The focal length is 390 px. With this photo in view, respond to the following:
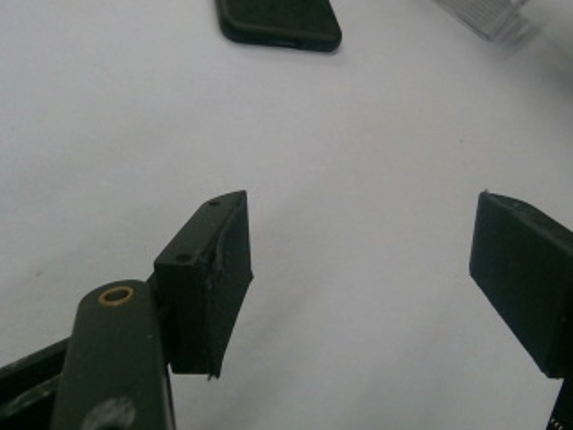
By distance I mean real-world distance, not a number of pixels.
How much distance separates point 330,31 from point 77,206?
0.178 m

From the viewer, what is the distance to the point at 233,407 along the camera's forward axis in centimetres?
13.7

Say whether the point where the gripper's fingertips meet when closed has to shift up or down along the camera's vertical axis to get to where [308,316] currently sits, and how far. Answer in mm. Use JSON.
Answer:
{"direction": "down", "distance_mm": 35}

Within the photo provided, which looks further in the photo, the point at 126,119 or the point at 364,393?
the point at 126,119

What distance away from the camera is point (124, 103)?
0.619ft

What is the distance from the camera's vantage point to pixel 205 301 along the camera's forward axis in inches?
2.93

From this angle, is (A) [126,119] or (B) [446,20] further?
(B) [446,20]

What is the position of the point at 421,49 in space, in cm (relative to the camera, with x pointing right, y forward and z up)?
(10.0, 27.7, 12.2)

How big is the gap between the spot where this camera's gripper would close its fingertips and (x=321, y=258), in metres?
0.064

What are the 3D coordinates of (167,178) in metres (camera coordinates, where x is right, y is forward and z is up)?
(-0.052, 0.175, 0.016)

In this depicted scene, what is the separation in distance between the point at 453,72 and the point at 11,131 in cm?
26.6

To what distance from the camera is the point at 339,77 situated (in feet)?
0.776

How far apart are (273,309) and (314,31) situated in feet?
0.569

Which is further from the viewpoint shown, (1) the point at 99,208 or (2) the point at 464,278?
(2) the point at 464,278

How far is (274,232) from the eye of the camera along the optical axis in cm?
17.4

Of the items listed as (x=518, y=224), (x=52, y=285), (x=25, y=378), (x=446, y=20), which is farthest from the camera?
(x=446, y=20)

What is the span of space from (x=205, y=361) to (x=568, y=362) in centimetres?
7.2

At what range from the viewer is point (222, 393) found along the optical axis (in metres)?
0.139

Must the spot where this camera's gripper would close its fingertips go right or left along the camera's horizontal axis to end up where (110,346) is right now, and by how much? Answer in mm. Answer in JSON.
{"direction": "left", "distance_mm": 47}

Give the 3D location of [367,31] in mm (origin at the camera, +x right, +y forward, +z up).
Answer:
(58, 270, 130)

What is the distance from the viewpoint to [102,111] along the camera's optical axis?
184mm

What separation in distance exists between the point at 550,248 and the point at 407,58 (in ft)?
0.745

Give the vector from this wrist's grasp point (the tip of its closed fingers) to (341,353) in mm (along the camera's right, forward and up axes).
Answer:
(2, 43, -49)

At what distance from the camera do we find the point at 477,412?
155 mm

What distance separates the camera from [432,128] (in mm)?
236

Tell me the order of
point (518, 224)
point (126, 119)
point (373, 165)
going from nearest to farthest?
point (518, 224), point (126, 119), point (373, 165)

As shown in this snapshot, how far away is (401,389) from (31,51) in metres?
0.225
